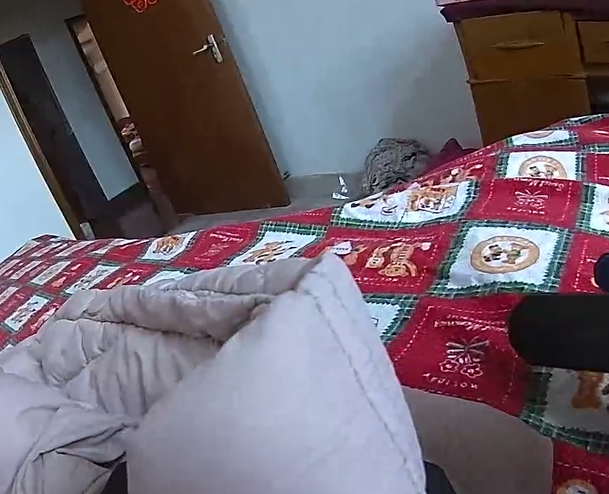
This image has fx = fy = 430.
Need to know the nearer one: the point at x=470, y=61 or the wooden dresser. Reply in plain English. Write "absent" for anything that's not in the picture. In this photo, of the point at x=470, y=61 and the wooden dresser, the one closer to the camera is the wooden dresser.
